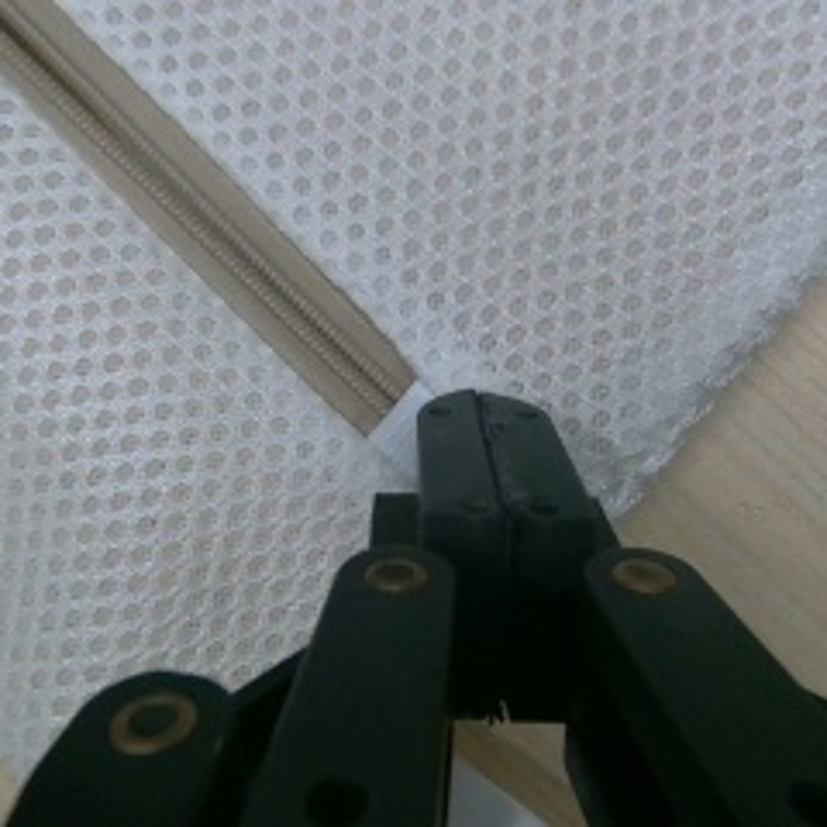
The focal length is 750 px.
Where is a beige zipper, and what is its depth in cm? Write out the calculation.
Location: (156, 167)
Endpoints: (148, 219), (209, 158)
Apparent size = sqrt((209 - 148)^2 + (219 - 158)^2) = 86 px
True size ≈ 1.4 cm
Depth = focal length * true size / apparent size = 750 * 1.4 / 86 = 12.2 cm
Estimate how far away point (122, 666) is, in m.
0.116
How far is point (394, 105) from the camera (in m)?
0.115
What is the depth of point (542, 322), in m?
0.110
